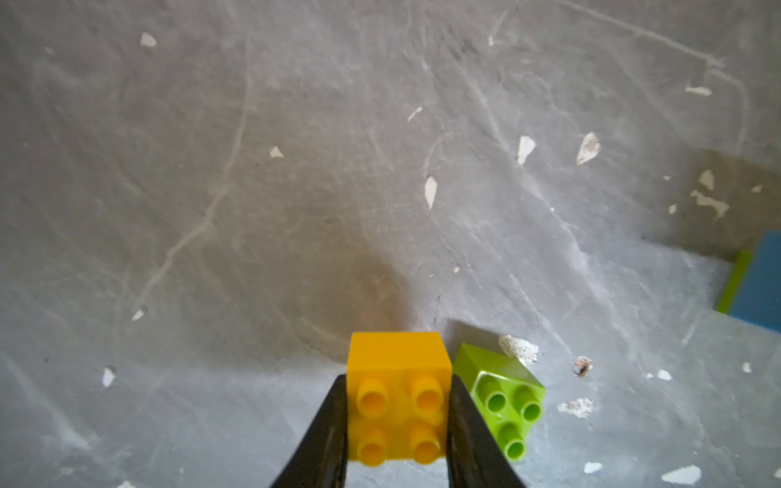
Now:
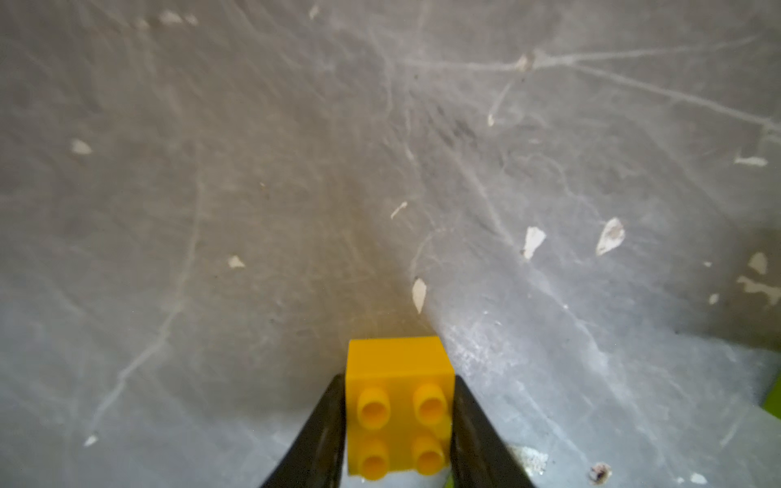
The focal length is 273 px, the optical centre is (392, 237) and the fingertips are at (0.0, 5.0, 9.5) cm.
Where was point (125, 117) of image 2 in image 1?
[188, 16]
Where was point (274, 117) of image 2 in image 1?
[314, 25]
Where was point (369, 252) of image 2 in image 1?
[390, 150]
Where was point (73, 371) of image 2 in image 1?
[127, 247]
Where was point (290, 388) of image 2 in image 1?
[318, 274]
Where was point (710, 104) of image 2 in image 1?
[665, 39]
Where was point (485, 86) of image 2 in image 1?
[487, 11]
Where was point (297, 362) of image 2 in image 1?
[325, 248]
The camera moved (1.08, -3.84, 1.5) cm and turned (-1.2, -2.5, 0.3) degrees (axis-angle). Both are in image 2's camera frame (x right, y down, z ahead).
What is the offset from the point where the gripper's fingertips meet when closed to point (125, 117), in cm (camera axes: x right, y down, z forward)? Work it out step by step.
Same point in image 1: (188, 16)
Lens distortion: small
With the camera's turn undone = (188, 16) rotated by (1.2, 2.5, -0.3) degrees = (202, 15)
Shift in y = 15 − 117 = -102 px
Pixels from centre = 15 − 237 = -222 px
Depth = (focal length × move down − pixels from centre × move ahead) ÷ shift = (273 × (-3.84) − (-222) × 1.5) ÷ (-102) = (-1048.32 − (-333)) ÷ (-102) = -715.32 ÷ (-102) = 7.0 cm
Right of the camera ≈ -6.9 cm
Down from the camera ≈ -2.9 cm
From the fingertips = (right, down, depth) − fingertips = (-6.9, -2.9, 7.0) − (0.0, 5.0, 9.5) = (-6.9, -7.9, -2.5) cm
If I closed now, would that point be between the fingertips? no
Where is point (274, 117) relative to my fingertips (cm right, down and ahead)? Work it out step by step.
Same point in image 1: (314, 25)
Lens distortion: small
With the camera's turn undone = (314, 25) rotated by (1.2, 2.5, -0.3) degrees = (324, 19)
Shift in y = 19 − 117 = -98 px
Pixels from centre = 19 − 237 = -218 px
Depth = (focal length × move down − pixels from centre × move ahead) ÷ shift = (273 × (-3.84) − (-218) × 1.5) ÷ (-98) = (-1048.32 − (-327)) ÷ (-98) = -721.32 ÷ (-98) = 7.4 cm
Right of the camera ≈ -3.2 cm
Down from the camera ≈ -3.0 cm
From the fingertips = (right, down, depth) − fingertips = (-3.2, -3.0, 7.4) − (0.0, 5.0, 9.5) = (-3.2, -8.0, -2.1) cm
If I closed now, would that point be between the fingertips? no
